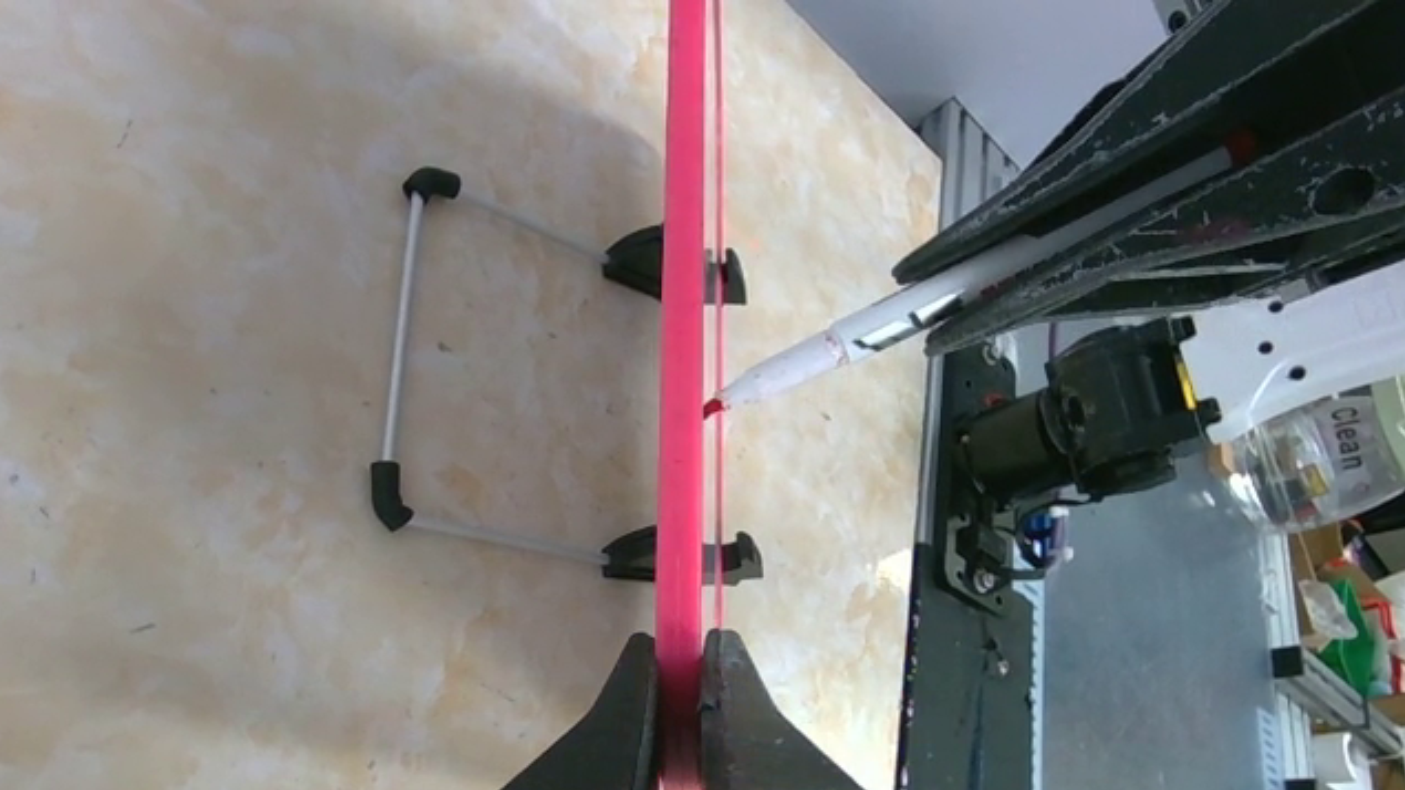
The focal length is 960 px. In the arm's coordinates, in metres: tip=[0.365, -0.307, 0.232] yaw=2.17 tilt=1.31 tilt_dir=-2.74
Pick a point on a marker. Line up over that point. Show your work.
Marker: at (914, 308)
Going straight down, the gripper lands at: (286, 784)
Offset right in the picture ≈ 0.054 m
Offset up in the picture ≈ 0.083 m
Picture right, in the arm's axes = (cos(yaw), sin(yaw)) = (cos(2.17), sin(2.17)) = (-0.564, 0.826)
Picture up, in the arm's axes = (-sin(yaw), cos(yaw)) = (-0.826, -0.564)
Move = offset right * picture right + offset up * picture up = 0.054 * (-0.564, 0.826) + 0.083 * (-0.826, -0.564) = (-0.099, -0.002) m
Goal = tip + move = (0.365, -0.307) + (-0.099, -0.002) = (0.266, -0.309) m
Distance to move = sqrt((-0.099)^2 + (-0.002)^2) = 0.099 m
Lined up to begin with (within 0.02 m)? 0.099 >= 0.02, so no
